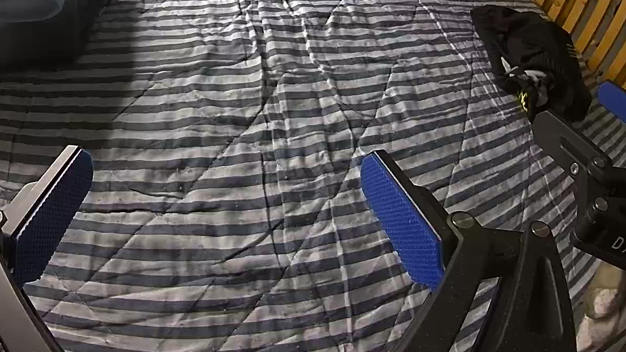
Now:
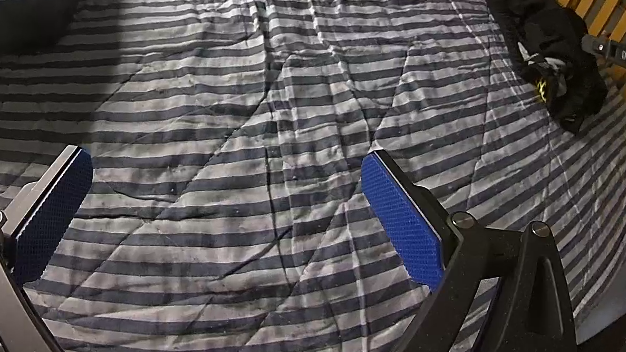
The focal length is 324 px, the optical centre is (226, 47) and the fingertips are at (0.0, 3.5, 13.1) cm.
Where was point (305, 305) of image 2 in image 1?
[295, 287]
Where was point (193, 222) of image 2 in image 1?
[199, 215]
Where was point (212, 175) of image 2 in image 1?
[215, 175]
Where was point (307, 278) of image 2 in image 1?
[296, 263]
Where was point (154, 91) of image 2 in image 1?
[164, 104]
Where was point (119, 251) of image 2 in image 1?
[134, 240]
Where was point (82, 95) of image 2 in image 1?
[100, 107]
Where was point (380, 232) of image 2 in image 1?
[363, 226]
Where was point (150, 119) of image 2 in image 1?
[161, 128]
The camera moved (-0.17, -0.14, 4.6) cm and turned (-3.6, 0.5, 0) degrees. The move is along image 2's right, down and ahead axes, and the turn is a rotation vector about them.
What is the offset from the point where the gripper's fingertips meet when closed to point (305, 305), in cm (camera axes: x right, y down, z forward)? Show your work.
Same point in image 1: (295, 287)
Lens distortion: too large to triangulate
Estimated depth ≈ 16.7 cm
Right of the camera ≈ 5.5 cm
Down from the camera ≈ 17.9 cm
Offset = (right, down, depth) − fingertips = (5.5, 17.9, 16.7) − (0.0, 3.5, 13.1) = (5.5, 14.4, 3.6) cm
If I closed now, would that point be between the fingertips? no
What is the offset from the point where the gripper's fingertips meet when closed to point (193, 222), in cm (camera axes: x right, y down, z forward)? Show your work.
Same point in image 1: (199, 215)
Lens distortion: large, but it has little effect on this depth
Corrected for the turn = (199, 215) rotated by (3.6, -0.5, 0) degrees = (197, 190)
Shift in y = 190 − 222 = -32 px
Pixels from centre = 190 − 47 = 143 px
Depth = (focal length × move down − pixels from centre × move ahead) ÷ shift = (324 × (-0.14) − 143 × 4.6) ÷ (-32) = (-45.36 − 657.8) ÷ (-32) = -703.16 ÷ (-32) = 22.0 cm
Right of the camera ≈ -2.5 cm
Down from the camera ≈ 13.3 cm
Offset = (right, down, depth) − fingertips = (-2.5, 13.3, 22.0) − (0.0, 3.5, 13.1) = (-2.5, 9.8, 8.9) cm
If I closed now, would that point be between the fingertips? no
